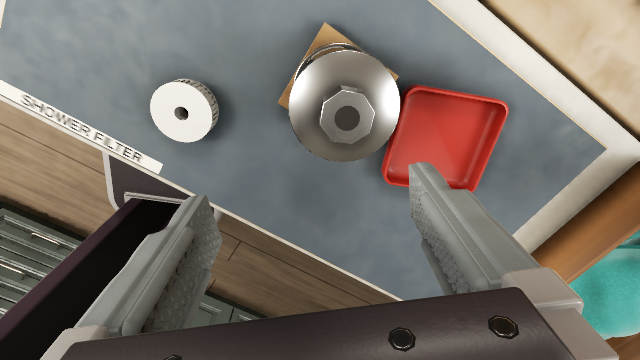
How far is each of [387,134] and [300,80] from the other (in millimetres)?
71

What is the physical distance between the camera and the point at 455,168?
0.338 m

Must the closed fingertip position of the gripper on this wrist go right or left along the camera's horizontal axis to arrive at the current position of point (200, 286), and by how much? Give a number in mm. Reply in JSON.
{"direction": "left", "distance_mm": 43}

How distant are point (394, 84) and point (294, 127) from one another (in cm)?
7.3

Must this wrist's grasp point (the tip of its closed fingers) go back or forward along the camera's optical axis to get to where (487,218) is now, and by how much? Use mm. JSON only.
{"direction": "back", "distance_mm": 54}

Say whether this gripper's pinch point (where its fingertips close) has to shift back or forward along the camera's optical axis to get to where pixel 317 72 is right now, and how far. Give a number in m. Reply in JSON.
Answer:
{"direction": "forward", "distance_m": 0.051}

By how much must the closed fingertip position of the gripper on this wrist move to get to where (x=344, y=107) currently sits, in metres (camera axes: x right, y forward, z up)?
(0.020, 0.041, 0.056)

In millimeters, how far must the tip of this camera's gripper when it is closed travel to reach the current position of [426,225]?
54

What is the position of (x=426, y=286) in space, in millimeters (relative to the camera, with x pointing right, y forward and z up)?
(141, 417, -141)

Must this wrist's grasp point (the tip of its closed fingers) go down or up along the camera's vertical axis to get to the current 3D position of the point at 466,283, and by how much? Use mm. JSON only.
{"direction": "down", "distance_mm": 18}

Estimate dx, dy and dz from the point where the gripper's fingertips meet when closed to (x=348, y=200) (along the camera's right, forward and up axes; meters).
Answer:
(0.037, 0.206, -0.011)

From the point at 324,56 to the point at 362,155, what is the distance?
73 mm

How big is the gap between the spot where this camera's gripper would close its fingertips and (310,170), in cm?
19.0

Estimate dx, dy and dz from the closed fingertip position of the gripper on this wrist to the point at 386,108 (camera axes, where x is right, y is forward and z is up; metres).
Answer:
(0.050, 0.061, 0.060)

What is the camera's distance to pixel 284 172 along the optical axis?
0.343 metres

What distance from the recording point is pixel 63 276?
0.747 m

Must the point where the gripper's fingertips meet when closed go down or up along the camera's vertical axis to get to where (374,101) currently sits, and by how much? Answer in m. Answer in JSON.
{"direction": "up", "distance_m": 0.064}

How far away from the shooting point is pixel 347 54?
20.0cm

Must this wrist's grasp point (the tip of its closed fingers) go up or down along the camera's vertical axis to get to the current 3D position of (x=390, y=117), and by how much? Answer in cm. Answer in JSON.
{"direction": "up", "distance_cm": 5.5}

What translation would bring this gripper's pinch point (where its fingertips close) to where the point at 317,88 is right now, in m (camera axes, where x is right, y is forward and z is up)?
(0.003, 0.054, 0.072)
